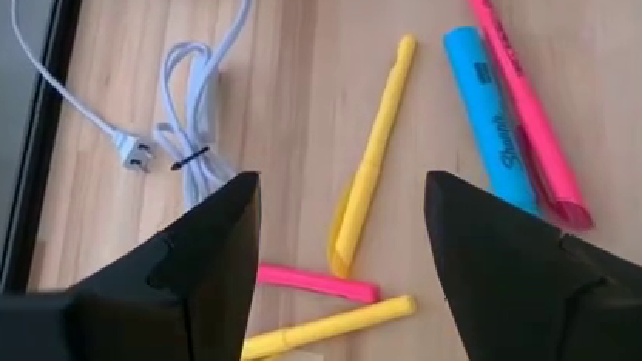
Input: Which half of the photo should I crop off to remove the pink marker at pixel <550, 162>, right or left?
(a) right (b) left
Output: a
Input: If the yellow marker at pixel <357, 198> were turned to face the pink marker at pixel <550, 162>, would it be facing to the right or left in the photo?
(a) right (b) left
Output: a
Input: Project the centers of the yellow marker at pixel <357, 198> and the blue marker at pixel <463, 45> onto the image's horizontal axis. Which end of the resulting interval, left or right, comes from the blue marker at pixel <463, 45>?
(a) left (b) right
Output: b
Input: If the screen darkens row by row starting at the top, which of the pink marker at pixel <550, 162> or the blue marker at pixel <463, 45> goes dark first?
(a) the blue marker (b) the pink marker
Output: a
